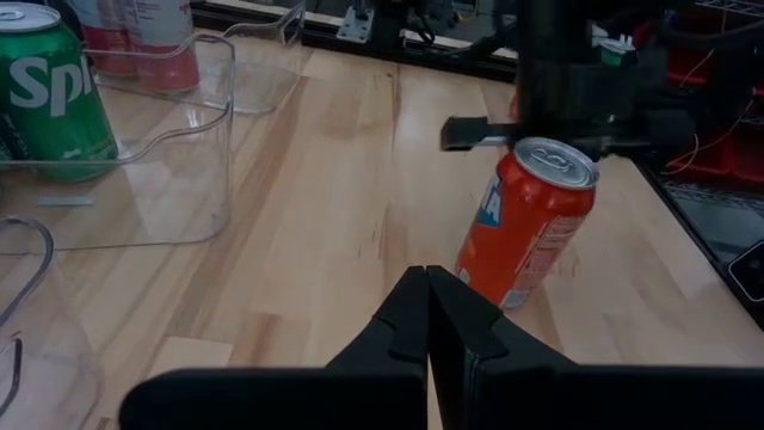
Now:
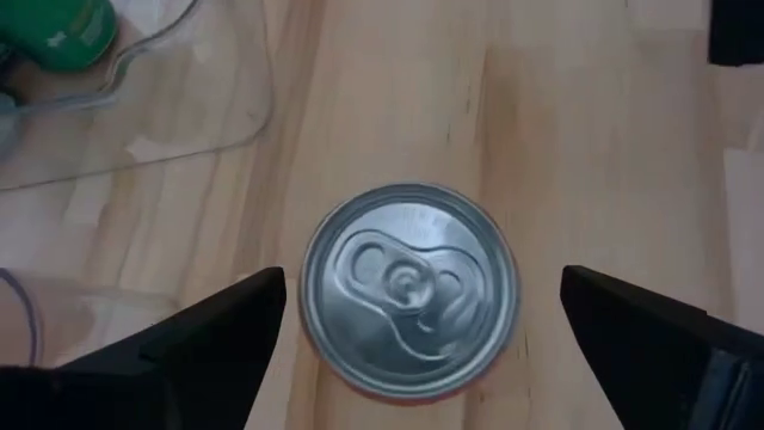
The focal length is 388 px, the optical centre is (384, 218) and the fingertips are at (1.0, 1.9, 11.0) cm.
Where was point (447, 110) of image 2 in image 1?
[359, 237]
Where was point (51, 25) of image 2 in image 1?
[72, 144]
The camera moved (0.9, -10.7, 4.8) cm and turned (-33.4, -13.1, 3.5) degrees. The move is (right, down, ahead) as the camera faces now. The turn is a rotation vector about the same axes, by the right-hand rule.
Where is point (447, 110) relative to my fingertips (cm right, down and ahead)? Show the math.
In image 1: (359, 237)
Lens distortion: small
Without the rotation = (359, 237) rotated by (33.4, 13.1, -3.5) degrees = (448, -15)
Shift in y = -15 − 110 = -125 px
Pixels from centre = -15 − 218 = -233 px
Depth = (focal length × move down − pixels from centre × move ahead) ÷ shift = (388 × (-10.7) − (-233) × 4.8) ÷ (-125) = (-4151.6 − (-1118.4)) ÷ (-125) = -3033.2 ÷ (-125) = 24.3 cm
Right of the camera = (x − centre x) × depth ÷ focal length = (447 − 384) × 24.3 ÷ 388 = 3.9 cm
Down from the camera = (y − centre y) × depth ÷ focal length = (110 − 218) × 24.3 ÷ 388 = -6.8 cm
From the fingertips = (right, down, depth) − fingertips = (3.9, -6.8, 24.3) − (1.0, 1.9, 11.0) = (2.9, -8.7, 13.3) cm
Between the fingers? no
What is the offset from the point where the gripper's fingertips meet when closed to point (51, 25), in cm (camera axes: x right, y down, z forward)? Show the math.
In image 1: (72, 144)
Lens distortion: small
Without the rotation = (72, 144) rotated by (33.4, 13.1, -3.5) degrees = (120, -93)
Shift in y = -93 − 25 = -118 px
Pixels from centre = -93 − 218 = -311 px
Depth = (focal length × move down − pixels from centre × move ahead) ÷ shift = (388 × (-10.7) − (-311) × 4.8) ÷ (-118) = (-4151.6 − (-1492.8)) ÷ (-118) = -2658.8 ÷ (-118) = 22.5 cm
Right of the camera ≈ -19.5 cm
Down from the camera ≈ -11.3 cm
From the fingertips = (right, down, depth) − fingertips = (-19.5, -11.3, 22.5) − (1.0, 1.9, 11.0) = (-20.5, -13.2, 11.5) cm
Between the fingers? no
